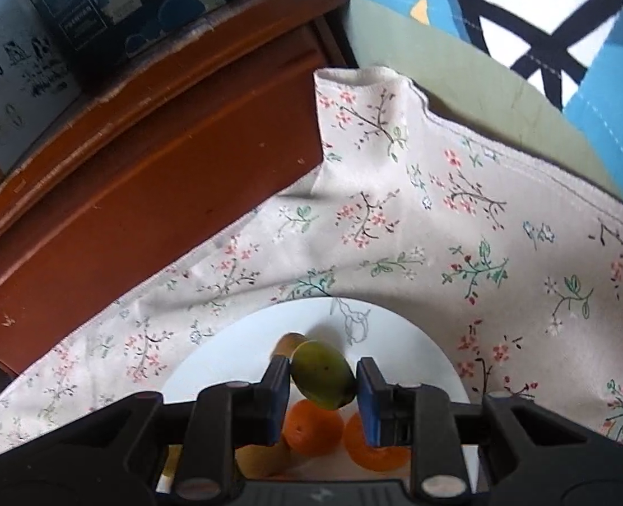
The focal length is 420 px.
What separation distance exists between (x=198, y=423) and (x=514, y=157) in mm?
158

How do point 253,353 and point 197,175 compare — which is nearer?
point 253,353

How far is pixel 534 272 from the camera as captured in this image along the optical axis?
19.6cm

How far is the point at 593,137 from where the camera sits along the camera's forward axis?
117 millimetres

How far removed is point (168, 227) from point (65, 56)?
34.3 cm

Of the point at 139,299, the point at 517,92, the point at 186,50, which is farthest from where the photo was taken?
the point at 139,299

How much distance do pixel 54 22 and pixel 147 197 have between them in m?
0.35

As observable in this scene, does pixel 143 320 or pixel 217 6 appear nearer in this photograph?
pixel 143 320

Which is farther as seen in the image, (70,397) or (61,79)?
(61,79)

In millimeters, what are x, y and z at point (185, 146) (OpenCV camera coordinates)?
(-97, -82, 303)

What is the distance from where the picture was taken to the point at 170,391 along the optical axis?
0.26 meters

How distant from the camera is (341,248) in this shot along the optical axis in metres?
0.30

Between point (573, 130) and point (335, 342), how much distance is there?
16.7cm

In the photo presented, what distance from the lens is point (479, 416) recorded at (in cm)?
8.4

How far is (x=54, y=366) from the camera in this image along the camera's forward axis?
35.0cm

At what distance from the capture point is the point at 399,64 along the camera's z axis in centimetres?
24.7

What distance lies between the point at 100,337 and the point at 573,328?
36.3 centimetres

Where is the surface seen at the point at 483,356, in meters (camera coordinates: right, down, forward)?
(0.090, 0.053, 0.201)

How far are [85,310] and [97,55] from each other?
0.33 metres

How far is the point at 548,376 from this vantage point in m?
0.17

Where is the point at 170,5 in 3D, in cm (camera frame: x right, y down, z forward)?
(-16.3, -28.6, 40.1)

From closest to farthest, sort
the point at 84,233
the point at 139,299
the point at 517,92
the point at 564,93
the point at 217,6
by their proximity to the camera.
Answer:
the point at 564,93 < the point at 517,92 < the point at 84,233 < the point at 139,299 < the point at 217,6

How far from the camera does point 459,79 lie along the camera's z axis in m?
0.19
